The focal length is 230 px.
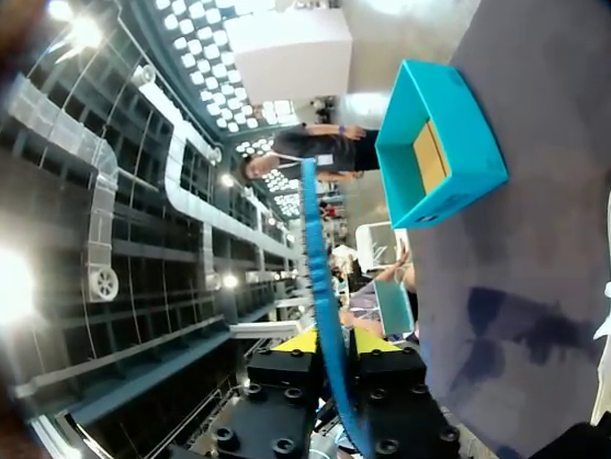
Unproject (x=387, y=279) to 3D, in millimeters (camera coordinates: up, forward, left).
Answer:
(-401, 1741, -656)

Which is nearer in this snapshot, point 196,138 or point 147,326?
point 147,326

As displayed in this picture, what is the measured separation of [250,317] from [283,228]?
3.235 m

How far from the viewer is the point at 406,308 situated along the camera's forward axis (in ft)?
4.320

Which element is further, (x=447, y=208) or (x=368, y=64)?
(x=368, y=64)

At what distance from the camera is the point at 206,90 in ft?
17.603

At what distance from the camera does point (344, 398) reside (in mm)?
72

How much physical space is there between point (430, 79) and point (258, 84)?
18.963ft

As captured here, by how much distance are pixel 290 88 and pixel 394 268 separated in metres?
5.279

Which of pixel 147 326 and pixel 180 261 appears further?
pixel 180 261

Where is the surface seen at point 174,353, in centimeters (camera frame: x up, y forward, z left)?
(-298.8, 455.5, 343.0)

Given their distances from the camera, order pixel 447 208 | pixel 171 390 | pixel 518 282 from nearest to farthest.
pixel 518 282 < pixel 447 208 < pixel 171 390

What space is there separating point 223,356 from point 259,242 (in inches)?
158.76

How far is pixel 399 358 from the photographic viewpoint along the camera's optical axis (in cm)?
7.3

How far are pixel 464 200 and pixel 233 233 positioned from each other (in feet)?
23.720

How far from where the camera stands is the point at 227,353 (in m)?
6.593

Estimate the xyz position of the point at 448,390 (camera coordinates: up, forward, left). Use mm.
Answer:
(-526, 508, -446)

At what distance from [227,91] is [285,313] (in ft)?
24.717

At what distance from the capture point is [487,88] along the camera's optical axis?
277mm

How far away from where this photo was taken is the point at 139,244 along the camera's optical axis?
420.1 centimetres

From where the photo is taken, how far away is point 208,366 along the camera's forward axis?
18.157 feet

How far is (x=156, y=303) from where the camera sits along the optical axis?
14.879 ft

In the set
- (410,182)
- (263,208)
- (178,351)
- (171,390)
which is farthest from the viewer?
(263,208)
